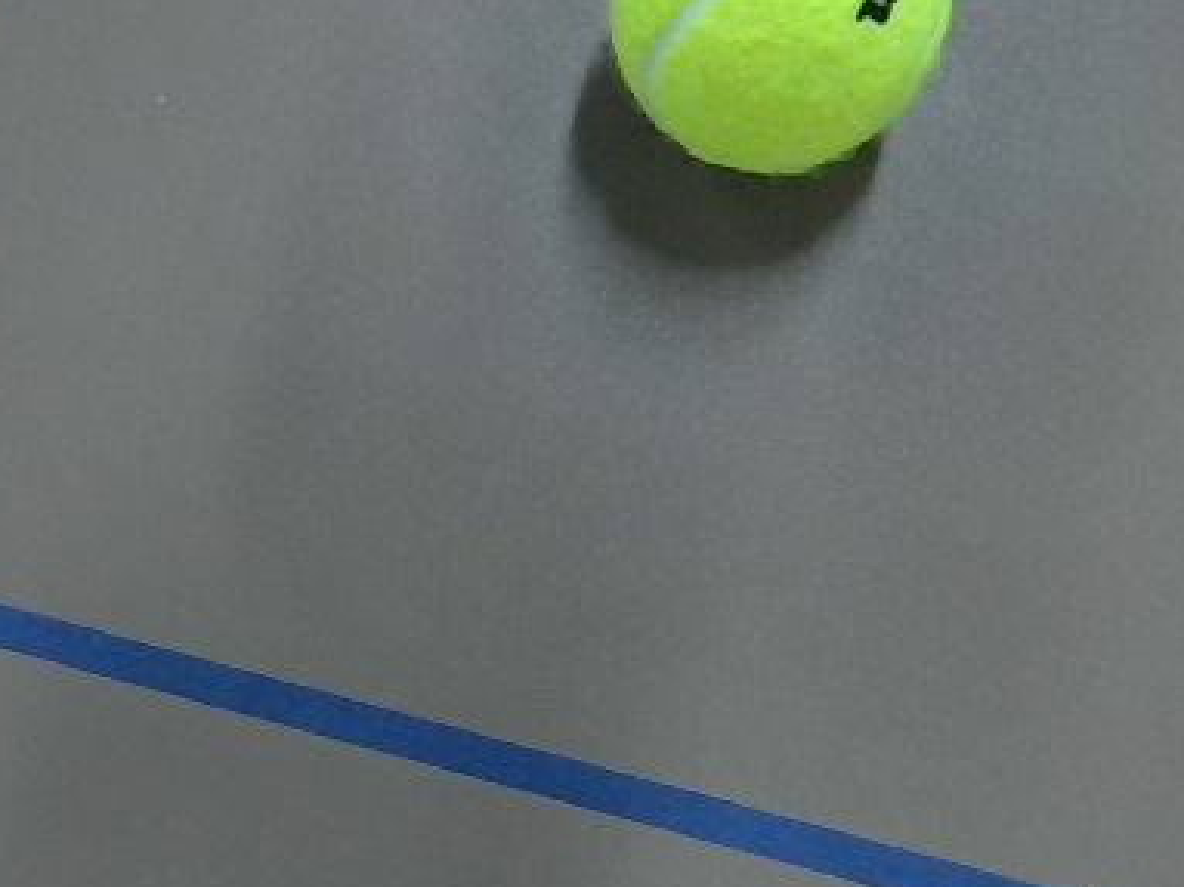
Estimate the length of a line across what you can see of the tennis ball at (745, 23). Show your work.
True span ≈ 6.6 cm
Endpoints: (610, 23), (947, 23)
Span in the image = 947 - 610 = 337 px
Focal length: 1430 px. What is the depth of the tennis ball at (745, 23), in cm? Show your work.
Depth = focal length · true span / span in the image = 1430 · 6.6 / 337 = 28.0 cm
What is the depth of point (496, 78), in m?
0.333
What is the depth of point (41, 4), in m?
0.340
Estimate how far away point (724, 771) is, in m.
0.325
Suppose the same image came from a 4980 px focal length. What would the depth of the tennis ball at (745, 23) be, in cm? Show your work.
Depth = focal length · true span / span in the image = 4980 · 6.6 / 337 = 97.5 cm
